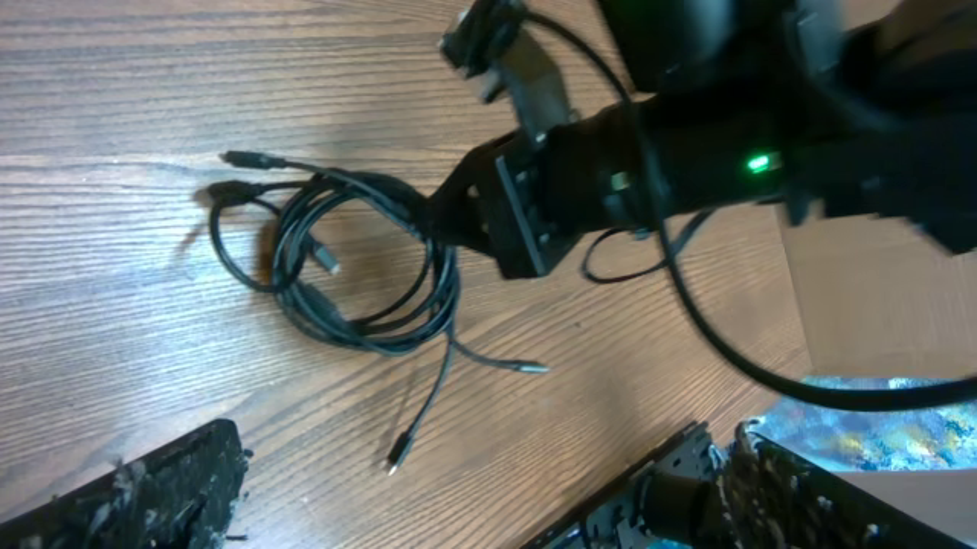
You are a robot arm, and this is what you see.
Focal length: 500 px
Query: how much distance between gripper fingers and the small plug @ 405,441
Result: 31.5 cm.
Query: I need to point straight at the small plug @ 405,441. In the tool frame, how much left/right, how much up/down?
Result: 6.6 cm left, then 21.6 cm down.
